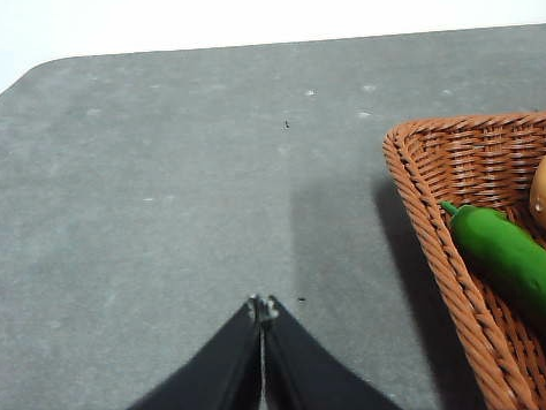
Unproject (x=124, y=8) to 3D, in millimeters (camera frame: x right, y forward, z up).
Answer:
(-198, 699, 263)

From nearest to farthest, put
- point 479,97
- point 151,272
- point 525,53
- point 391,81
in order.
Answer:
point 151,272 → point 479,97 → point 391,81 → point 525,53

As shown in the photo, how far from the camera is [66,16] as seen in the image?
70.1cm

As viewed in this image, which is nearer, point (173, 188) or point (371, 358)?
point (371, 358)

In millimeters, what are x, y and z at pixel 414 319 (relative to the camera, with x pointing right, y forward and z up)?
(77, 286, -62)

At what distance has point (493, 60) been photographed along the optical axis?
620 millimetres

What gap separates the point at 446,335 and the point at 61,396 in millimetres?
197

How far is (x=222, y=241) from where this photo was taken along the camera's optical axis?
35.6cm

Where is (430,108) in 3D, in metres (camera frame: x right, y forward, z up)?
(0.154, 0.517, 0.094)

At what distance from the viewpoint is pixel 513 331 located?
25.9 cm

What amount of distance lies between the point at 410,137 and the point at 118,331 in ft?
0.70

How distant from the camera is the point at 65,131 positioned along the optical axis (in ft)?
1.71

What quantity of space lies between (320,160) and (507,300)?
0.21 m

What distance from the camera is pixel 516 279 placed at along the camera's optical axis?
0.848ft

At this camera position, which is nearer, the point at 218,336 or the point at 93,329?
the point at 218,336

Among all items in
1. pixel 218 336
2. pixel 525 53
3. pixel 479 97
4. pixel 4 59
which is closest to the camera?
pixel 218 336

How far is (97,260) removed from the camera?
34.4 centimetres

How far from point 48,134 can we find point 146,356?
325mm

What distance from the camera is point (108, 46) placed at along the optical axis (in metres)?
0.73

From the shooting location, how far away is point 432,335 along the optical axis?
276mm

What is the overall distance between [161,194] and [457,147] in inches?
8.68

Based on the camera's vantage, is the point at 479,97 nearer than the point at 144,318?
No

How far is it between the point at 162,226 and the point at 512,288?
0.23m
